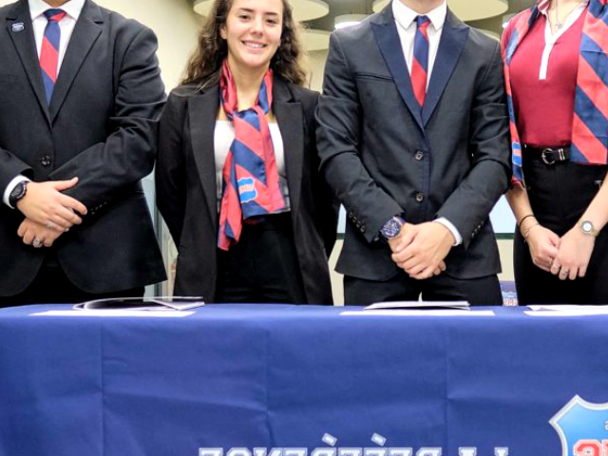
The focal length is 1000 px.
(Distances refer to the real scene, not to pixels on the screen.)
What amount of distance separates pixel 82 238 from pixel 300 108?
644 millimetres

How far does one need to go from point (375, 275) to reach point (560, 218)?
47 centimetres

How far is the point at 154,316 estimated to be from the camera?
1.84 metres

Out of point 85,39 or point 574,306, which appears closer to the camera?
point 574,306

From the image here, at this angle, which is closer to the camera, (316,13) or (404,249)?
(404,249)

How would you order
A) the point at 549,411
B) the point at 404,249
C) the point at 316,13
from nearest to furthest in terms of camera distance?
1. the point at 549,411
2. the point at 404,249
3. the point at 316,13

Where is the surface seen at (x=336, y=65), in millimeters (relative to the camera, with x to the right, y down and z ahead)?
(82, -397, 2453)

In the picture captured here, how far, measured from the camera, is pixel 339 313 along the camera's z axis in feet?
5.97

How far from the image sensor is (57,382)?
1868mm

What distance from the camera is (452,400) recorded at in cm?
175

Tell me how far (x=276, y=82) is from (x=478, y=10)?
793 cm

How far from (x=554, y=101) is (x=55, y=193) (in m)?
1.19

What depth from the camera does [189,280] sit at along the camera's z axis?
254cm

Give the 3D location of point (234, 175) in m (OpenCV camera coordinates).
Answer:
(-0.17, -0.13, 2.54)

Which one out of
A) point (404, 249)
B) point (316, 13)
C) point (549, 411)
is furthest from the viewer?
point (316, 13)

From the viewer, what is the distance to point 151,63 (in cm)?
262

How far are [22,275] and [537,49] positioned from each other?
4.43 ft

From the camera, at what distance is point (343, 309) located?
6.27ft

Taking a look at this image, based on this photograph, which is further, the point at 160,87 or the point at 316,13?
the point at 316,13

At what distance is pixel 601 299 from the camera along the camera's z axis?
7.57 ft

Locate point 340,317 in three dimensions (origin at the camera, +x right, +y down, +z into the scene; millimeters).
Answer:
(66, 159, 1780)

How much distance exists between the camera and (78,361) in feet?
6.12

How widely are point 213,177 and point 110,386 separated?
0.84 metres
